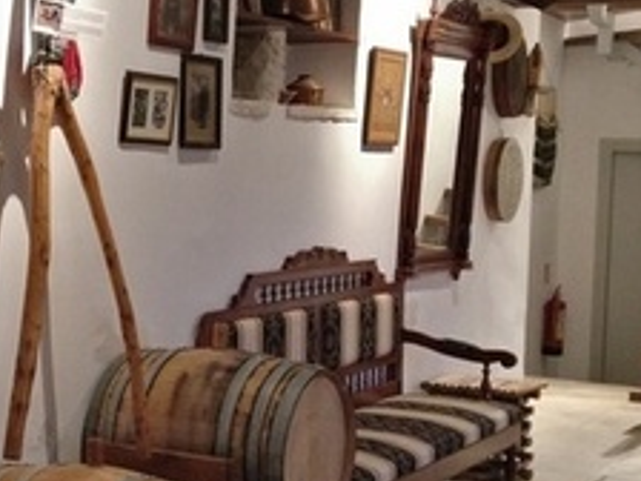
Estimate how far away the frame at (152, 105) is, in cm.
444.1
